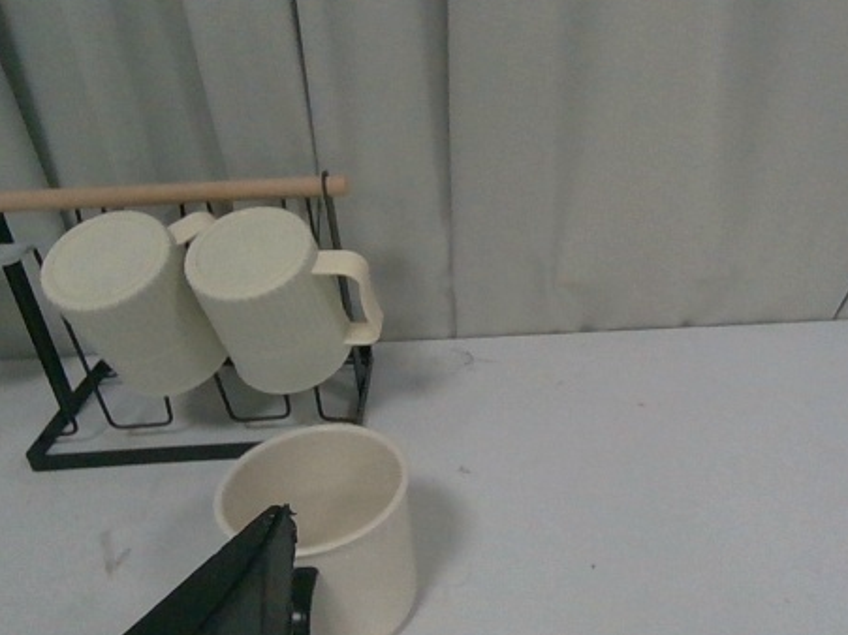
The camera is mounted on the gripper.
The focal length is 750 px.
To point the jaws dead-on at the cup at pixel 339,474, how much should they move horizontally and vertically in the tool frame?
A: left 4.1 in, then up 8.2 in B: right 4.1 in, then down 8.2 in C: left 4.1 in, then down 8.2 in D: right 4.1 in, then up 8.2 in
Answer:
C
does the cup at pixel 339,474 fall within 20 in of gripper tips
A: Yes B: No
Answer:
A
